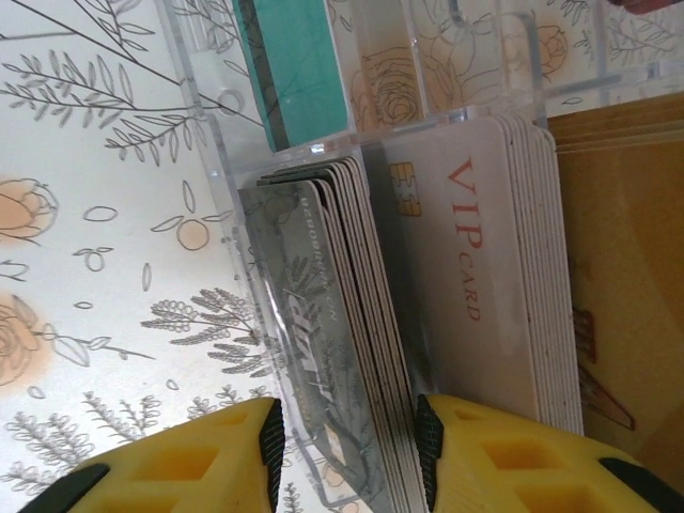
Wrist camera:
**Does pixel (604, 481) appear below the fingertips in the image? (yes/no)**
Yes.

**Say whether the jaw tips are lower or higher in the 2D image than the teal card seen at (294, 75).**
Lower.

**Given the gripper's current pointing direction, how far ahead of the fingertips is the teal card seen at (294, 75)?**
67mm.

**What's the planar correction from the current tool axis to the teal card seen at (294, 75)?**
Left: 16mm; up: 68mm.

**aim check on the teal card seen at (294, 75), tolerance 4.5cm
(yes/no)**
No.

